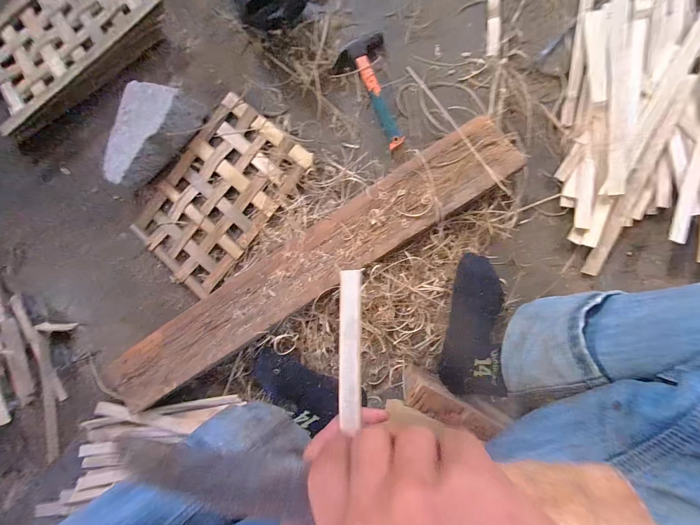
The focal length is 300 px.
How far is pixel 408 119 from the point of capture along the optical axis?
1.807 ft

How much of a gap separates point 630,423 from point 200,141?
72.1 centimetres

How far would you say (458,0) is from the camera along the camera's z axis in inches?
21.24

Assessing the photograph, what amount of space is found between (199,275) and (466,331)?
0.514 metres

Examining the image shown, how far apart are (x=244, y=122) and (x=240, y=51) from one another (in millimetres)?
136

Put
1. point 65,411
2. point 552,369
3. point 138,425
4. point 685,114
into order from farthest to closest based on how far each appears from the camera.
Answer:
point 65,411 → point 138,425 → point 685,114 → point 552,369

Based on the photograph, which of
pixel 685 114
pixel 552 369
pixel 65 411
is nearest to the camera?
pixel 552 369

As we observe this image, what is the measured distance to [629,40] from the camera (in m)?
0.491

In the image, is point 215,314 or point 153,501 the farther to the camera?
point 215,314

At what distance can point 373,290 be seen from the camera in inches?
20.76

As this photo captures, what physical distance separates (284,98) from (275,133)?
7.2 centimetres

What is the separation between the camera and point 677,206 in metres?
0.469

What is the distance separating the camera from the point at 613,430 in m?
0.230

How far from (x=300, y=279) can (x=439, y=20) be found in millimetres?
532

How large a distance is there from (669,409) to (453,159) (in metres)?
0.403

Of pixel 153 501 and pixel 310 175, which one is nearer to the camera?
pixel 153 501

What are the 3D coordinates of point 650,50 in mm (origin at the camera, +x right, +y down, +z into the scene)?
(486, -343, 484)

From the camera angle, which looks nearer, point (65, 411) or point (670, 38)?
point (670, 38)

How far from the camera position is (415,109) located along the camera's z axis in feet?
1.799

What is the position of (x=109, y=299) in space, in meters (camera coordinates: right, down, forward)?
(-0.498, 0.077, 0.619)

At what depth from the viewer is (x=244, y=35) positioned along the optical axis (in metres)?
0.585

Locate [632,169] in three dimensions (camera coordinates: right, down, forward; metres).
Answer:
(0.453, -0.149, 0.481)

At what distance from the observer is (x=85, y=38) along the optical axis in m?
0.573
